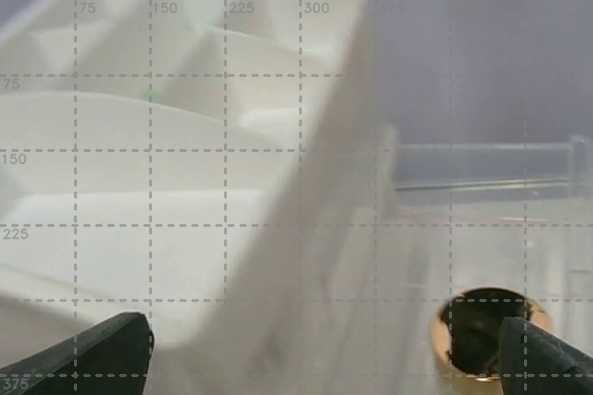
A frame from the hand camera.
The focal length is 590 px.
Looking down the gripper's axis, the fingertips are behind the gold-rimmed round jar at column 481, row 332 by 6.7 centimetres.
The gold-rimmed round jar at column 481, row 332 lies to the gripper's right.
